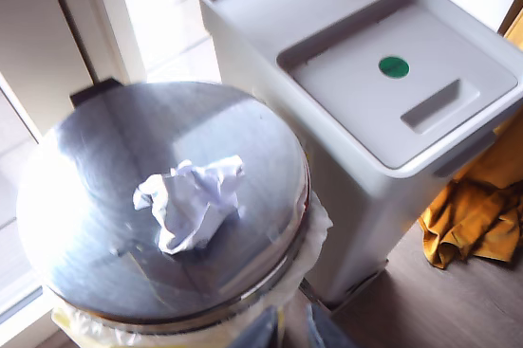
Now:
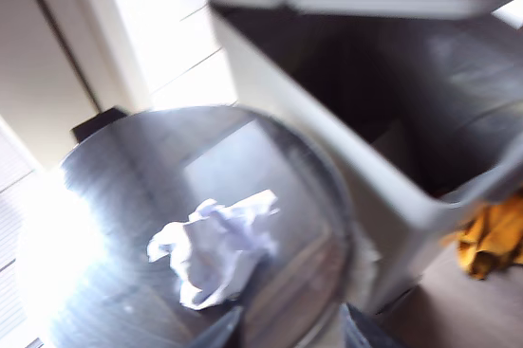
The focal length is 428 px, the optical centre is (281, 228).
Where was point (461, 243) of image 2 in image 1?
[427, 234]
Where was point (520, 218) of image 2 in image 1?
[483, 214]
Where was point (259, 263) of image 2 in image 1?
[227, 218]
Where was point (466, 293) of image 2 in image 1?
[428, 280]
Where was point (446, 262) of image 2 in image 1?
[412, 251]
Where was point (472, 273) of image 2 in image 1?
[434, 262]
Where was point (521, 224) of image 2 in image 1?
[484, 220]
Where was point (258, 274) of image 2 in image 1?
[226, 229]
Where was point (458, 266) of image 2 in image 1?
[423, 256]
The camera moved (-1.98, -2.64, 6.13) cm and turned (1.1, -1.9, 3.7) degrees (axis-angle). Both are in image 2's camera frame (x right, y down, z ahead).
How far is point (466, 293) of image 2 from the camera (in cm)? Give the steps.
In image 1: (428, 280)
Lens distortion: small
With the camera's turn undone = (428, 280) rotated by (-1.1, 1.9, -3.7) degrees = (448, 279)
Disparity in x = 448 - 466 = -18 px
Pixels from centre = 448 - 281 = 167 px
Depth = (focal length * move right - pixels from centre * move ahead) / disparity = (428 * (-1.98) - 167 * 6.13) / (-18) = (-847.44 - 1023.71) / (-18) = -1871.15 / (-18) = 104.0 cm
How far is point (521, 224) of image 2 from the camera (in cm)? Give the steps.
In image 1: (484, 220)
Lens distortion: small
With the camera's turn undone = (484, 220) rotated by (-1.1, 1.9, -3.7) degrees = (501, 214)
Disparity in x = 501 - 521 = -20 px
Pixels from centre = 501 - 281 = 220 px
Depth = (focal length * move right - pixels from centre * move ahead) / disparity = (428 * (-1.98) - 220 * 6.13) / (-20) = (-847.44 - 1348.6) / (-20) = -2196.04 / (-20) = 109.8 cm
